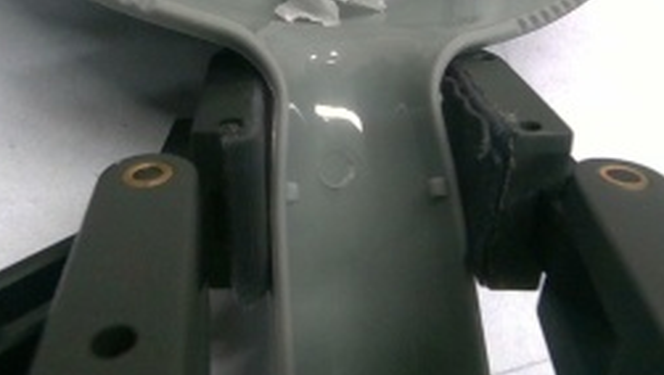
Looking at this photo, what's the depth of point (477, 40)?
9.9 cm.

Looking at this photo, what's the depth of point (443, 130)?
9.0 cm.

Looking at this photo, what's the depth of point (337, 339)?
7.8 cm.

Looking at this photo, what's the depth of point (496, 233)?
8.1 cm.

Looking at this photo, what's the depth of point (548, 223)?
7.9 cm.

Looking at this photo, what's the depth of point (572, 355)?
7.5 cm.

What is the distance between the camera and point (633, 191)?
7.3 cm.

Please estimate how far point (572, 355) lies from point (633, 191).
2.2 cm.

